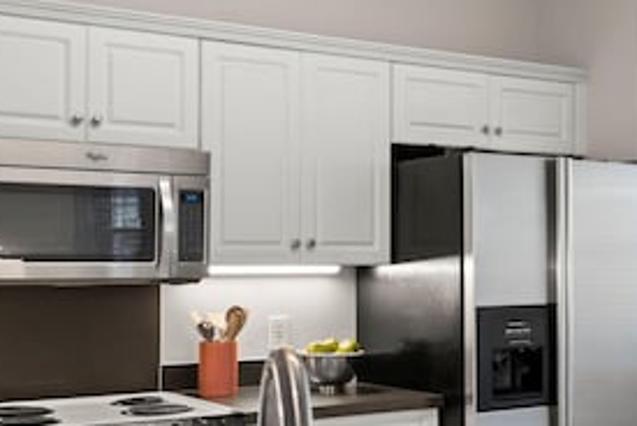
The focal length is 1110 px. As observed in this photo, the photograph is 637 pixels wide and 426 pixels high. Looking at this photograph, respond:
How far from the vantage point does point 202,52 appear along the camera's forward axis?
3979 mm

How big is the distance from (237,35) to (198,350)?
1.18 meters

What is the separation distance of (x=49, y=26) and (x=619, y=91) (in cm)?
232

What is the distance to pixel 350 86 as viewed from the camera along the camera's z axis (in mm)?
4242

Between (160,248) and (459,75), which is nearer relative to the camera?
(160,248)

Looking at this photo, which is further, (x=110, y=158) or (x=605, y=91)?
(x=605, y=91)

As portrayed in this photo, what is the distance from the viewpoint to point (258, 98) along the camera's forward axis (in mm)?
4060

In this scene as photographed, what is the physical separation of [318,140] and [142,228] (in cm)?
76

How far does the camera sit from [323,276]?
4546 mm

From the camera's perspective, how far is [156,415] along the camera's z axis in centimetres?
353

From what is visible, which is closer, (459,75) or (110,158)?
(110,158)

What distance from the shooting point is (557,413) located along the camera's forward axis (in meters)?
3.95

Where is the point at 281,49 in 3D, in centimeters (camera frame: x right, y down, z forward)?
(-13, -58, 411)

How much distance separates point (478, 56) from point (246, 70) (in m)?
1.14

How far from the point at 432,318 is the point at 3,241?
4.89ft

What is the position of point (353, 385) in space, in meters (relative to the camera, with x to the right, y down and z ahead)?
(0.13, 0.65, 4.13)

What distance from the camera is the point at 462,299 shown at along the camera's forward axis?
389 centimetres

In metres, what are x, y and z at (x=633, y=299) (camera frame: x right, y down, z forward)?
(1.20, 0.33, 4.13)

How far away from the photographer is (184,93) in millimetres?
3938

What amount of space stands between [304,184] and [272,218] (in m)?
0.18

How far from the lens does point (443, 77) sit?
14.6 feet
